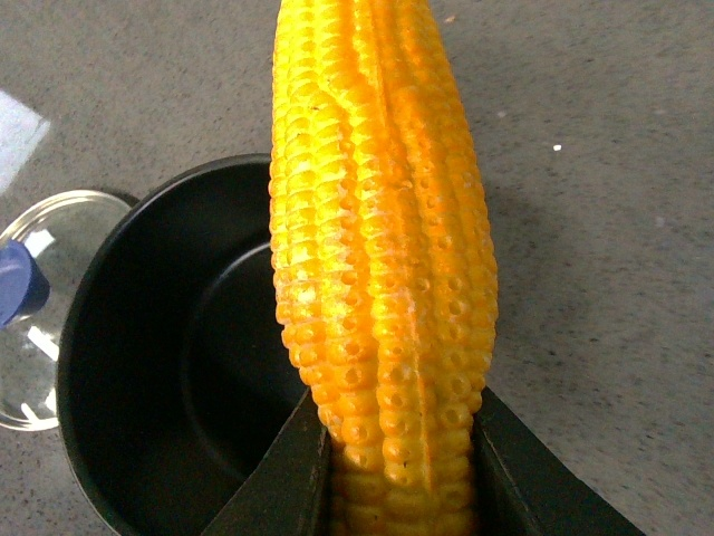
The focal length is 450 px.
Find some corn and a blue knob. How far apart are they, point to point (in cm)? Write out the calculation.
Corn: pixel (385, 262), depth: about 7.5 cm
Blue knob: pixel (23, 284), depth: about 26.3 cm
Offset in the image plane: about 20.4 cm
Depth offset = 26.3 - 7.5 = 18.8 cm
Straight-line distance = sqrt(offset in the image plane^2 + depth offset^2) = sqrt(20.4^2 + 18.8^2) = 27.7 cm
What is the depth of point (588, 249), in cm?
23.4
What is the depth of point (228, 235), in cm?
25.9
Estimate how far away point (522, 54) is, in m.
0.272
